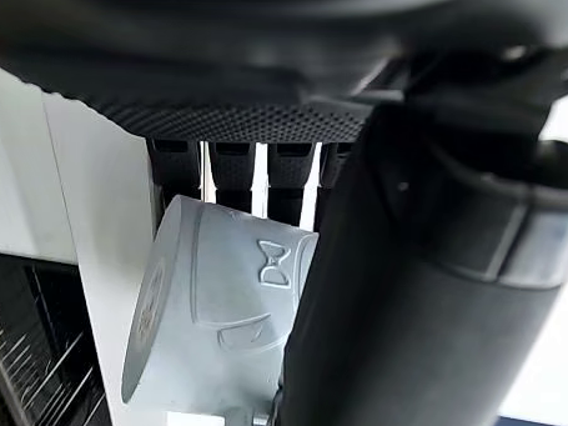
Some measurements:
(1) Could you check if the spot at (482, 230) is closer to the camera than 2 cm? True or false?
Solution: False
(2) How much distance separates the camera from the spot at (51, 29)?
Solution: 4.6 cm
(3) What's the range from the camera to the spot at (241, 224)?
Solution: 10.9 cm
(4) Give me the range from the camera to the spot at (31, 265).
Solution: 20.9 cm
